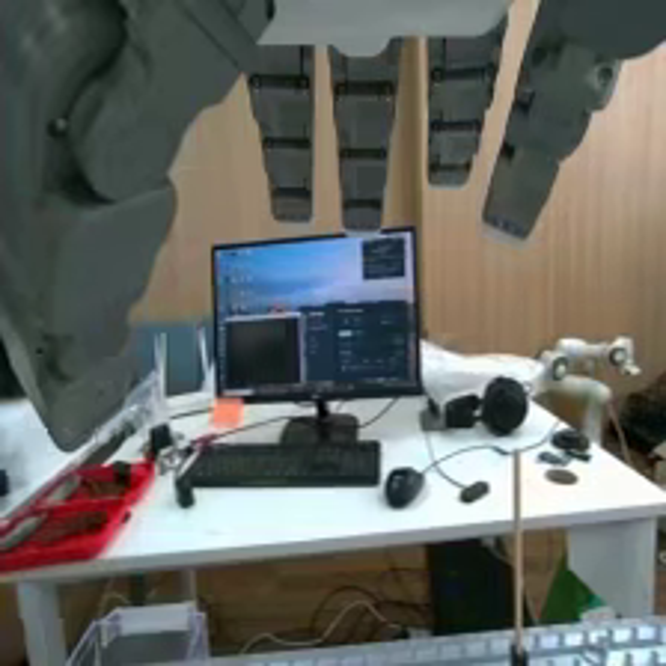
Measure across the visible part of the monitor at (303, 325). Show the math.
Real span ≈ 54.2 cm
Edges: (214, 330), (418, 319)
Apparent span = √((418 − 214)² + (330 − 319)²) = 204 px
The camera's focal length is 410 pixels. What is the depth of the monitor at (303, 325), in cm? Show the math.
Depth = focal length × real span / apparent span = 410 × 54.2 / 204 = 108.9 cm
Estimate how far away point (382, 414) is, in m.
1.169
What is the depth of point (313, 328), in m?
1.063
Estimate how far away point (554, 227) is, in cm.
265.6
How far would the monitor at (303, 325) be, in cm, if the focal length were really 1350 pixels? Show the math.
Depth = focal length × real span / apparent span = 1350 × 54.2 / 204 = 358.7 cm
